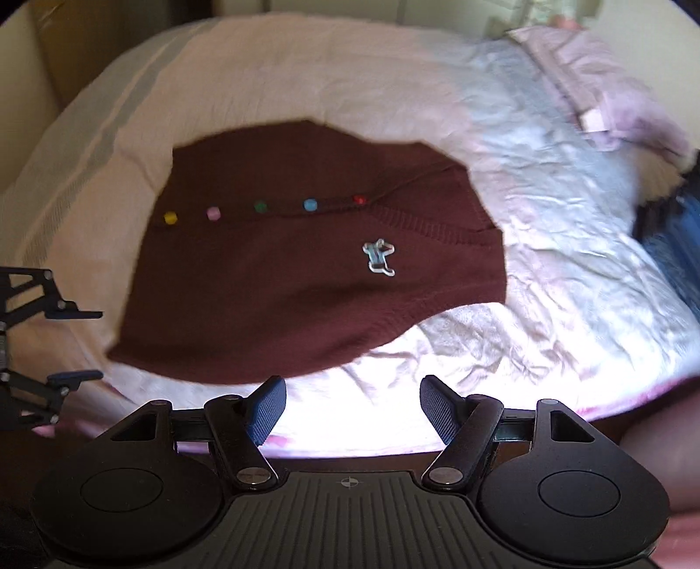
Which is the more faraway one, the spot at pixel (234, 420) or the spot at pixel (329, 26)? -> The spot at pixel (329, 26).
What's the length of the vector from the spot at pixel (299, 150) to the spot at pixel (279, 103)? A rough figure will do. Write numbers in words. -> Eight inches.
Which is closer to where the photo was taken from, the spot at pixel (357, 380) or the spot at pixel (315, 136)? -> The spot at pixel (357, 380).
What depth does the camera see the spot at pixel (573, 295) at? A rough figure will do. Write numbers in words. -> Fifteen inches.
How do the spot at pixel (299, 150) and the spot at pixel (279, 103) compare, which is closer to the camera? -> The spot at pixel (299, 150).
